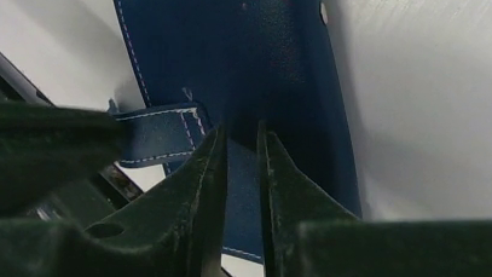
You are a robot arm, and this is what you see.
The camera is 11.9 cm above the tabletop.
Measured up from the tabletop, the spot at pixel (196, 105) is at 1.7 cm.
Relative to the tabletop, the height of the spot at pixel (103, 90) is 0.0 cm.
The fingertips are 1.8 cm off the tabletop.
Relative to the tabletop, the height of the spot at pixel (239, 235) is 1.6 cm.
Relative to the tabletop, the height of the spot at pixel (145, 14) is 1.9 cm.
